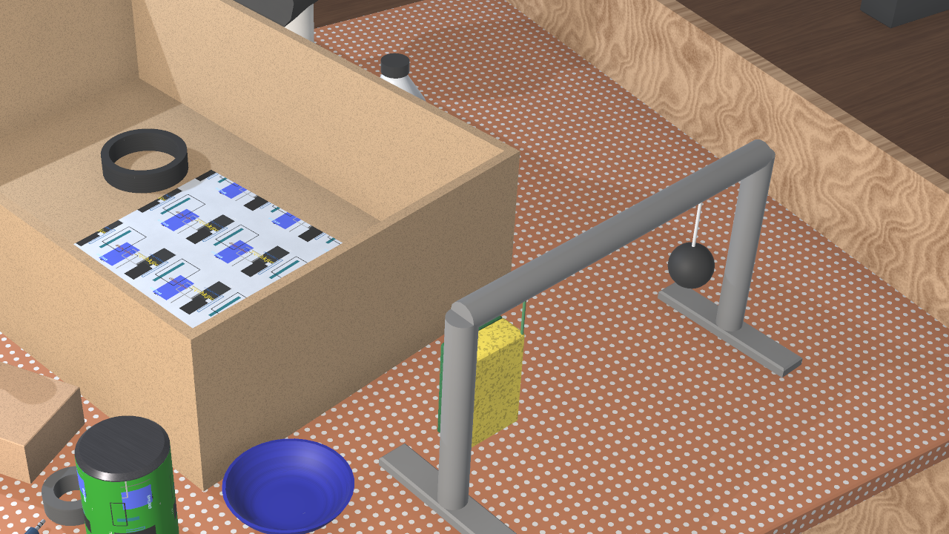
Along the optical axis, the ball seen at (691,265) is offset behind the can seen at (127,478) by 0.7 feet.
The bowl seen at (288,486) lies at roughly 4.4 feet from the camera.
Of point (270,216) and point (500,381), the one sitting further away is point (270,216).
The vector from the can seen at (127,478) to point (71,170) has a length of 2.0 feet.
The distance of point (731,108) from the bowl seen at (288,486) is about 2.3 feet.
The segment joining point (399,55) and the ball seen at (691,265) has a length of 1.4 feet.
